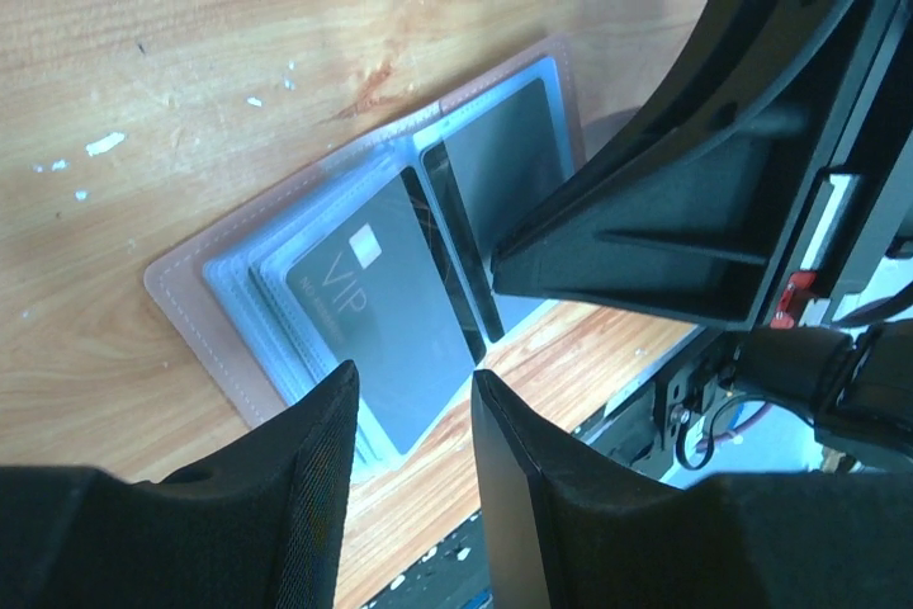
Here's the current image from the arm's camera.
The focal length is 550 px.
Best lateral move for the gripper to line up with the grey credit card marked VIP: left.
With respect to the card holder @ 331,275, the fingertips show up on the right side of the frame.
